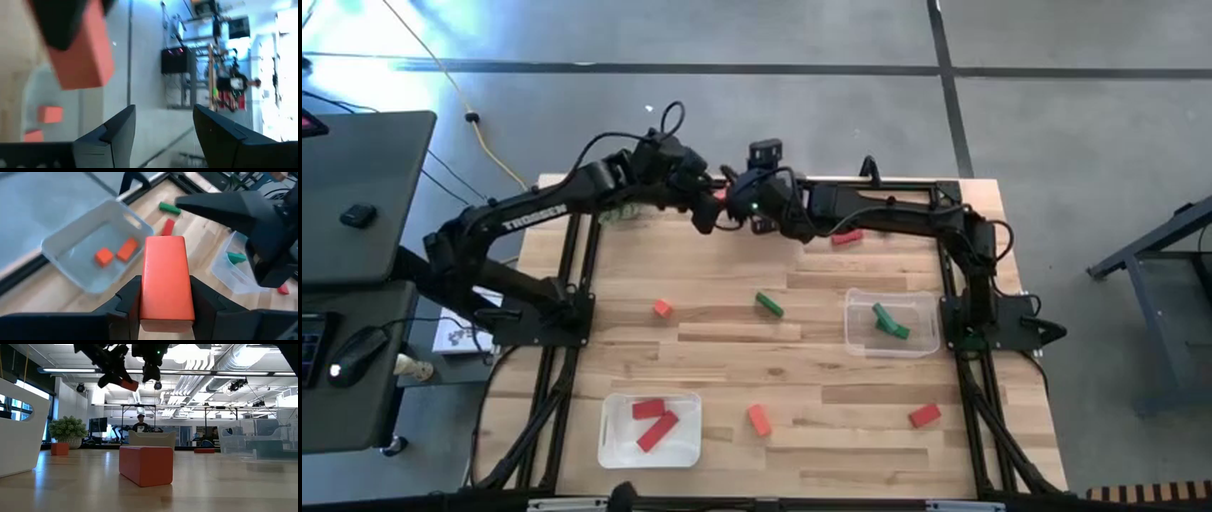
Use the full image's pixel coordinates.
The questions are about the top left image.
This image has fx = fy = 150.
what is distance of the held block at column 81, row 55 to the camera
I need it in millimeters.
Approx. 100mm
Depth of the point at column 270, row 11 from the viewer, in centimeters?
Approx. 385.0cm
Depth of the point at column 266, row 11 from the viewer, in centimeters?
Approx. 387.4cm
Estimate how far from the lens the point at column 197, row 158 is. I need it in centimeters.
Approx. 363.6cm
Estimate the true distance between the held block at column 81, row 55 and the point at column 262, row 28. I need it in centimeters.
Approx. 504.8cm
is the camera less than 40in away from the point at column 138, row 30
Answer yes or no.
No
